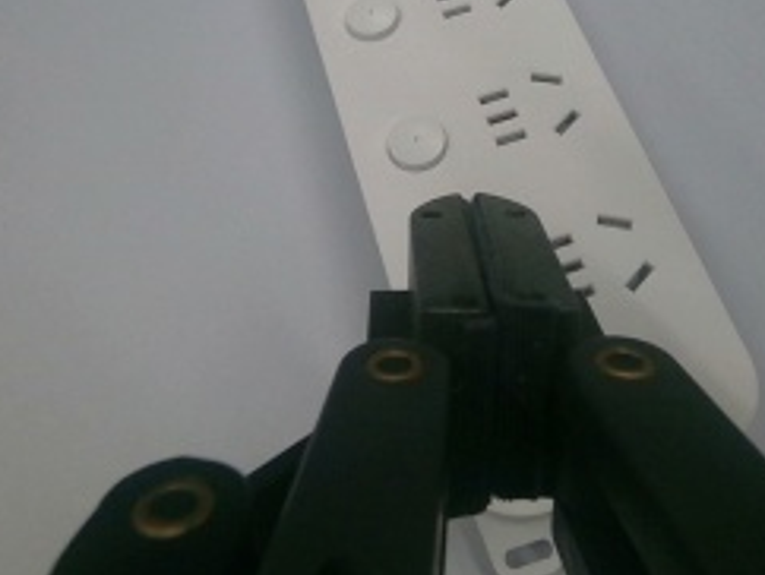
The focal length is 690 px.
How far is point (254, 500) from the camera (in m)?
0.060
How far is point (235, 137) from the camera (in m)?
0.213
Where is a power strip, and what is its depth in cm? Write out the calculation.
Position in the image: (482, 112)
Edge pixels: (370, 216), (612, 93)
Size in the image = √((612 - 370)² + (216 - 93)²) = 271 px
Real size ≈ 6.7 cm
Depth = focal length × real size / size in the image = 690 × 6.7 / 271 = 17.1 cm
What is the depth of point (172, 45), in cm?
23.2
